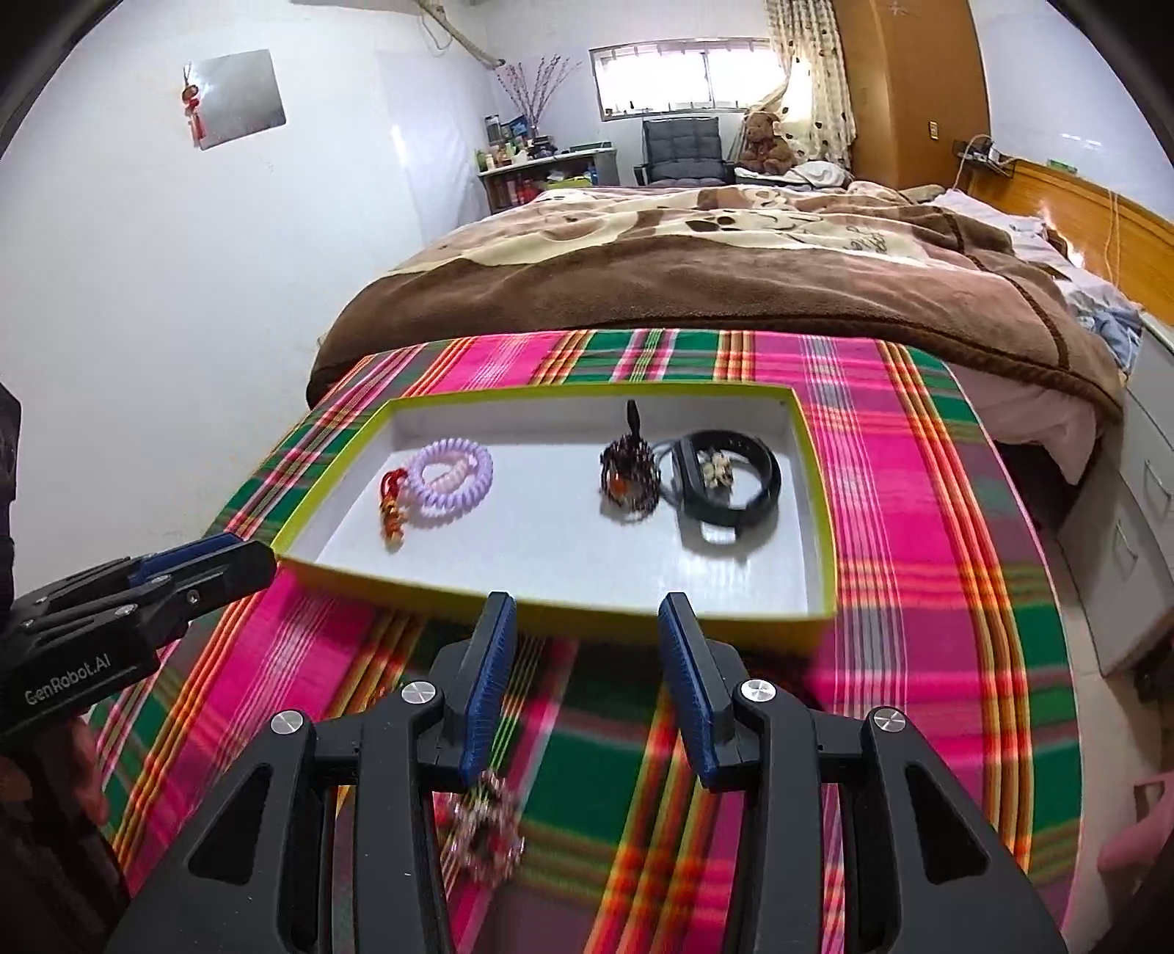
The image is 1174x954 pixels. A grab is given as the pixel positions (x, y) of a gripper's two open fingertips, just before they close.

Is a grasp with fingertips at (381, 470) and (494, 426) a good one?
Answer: No

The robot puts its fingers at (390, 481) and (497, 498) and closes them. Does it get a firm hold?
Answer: No

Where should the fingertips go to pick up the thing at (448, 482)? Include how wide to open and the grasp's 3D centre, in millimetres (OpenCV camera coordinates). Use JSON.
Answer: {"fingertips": [[377, 511], [504, 465]], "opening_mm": 86, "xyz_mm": [-88, -2, 264]}

